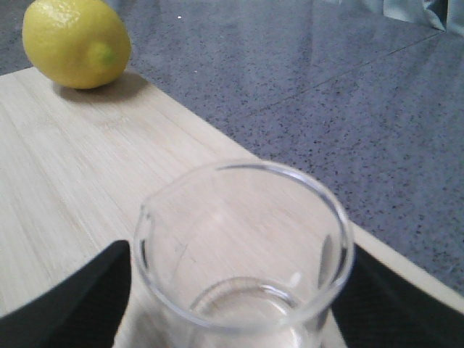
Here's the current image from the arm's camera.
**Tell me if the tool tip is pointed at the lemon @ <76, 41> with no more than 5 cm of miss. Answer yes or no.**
no

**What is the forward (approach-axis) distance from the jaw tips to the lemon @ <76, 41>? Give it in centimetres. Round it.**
14 cm

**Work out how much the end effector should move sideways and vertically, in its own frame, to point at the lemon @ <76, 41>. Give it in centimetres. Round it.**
left by 10 cm and up by 7 cm

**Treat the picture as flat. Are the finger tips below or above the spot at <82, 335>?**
above

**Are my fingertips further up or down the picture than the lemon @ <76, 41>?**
down

